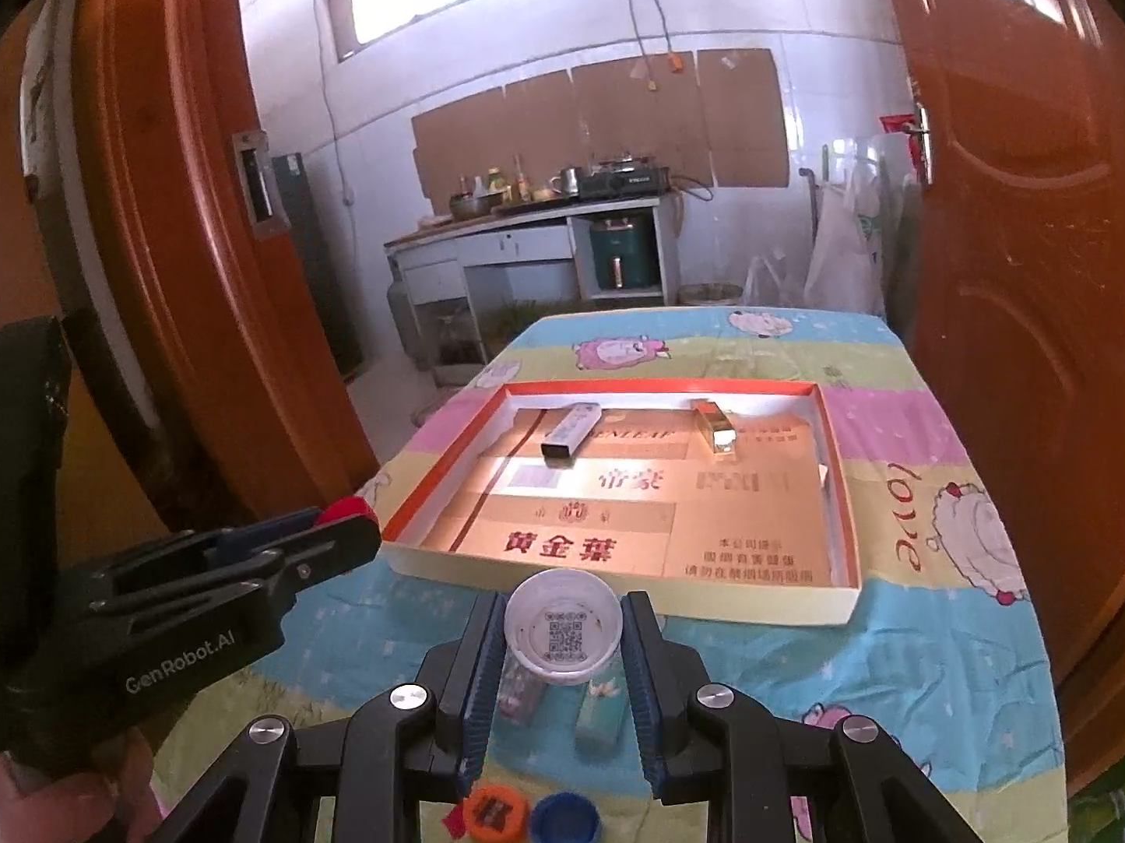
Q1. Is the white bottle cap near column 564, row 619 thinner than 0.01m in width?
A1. no

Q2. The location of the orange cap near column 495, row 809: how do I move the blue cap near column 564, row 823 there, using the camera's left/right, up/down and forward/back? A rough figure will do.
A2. left by 0.03m, then up by 0.01m, then forward by 0.00m

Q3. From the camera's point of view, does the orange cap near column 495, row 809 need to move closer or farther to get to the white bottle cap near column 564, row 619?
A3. closer

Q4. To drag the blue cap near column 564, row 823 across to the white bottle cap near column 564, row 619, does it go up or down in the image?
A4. up

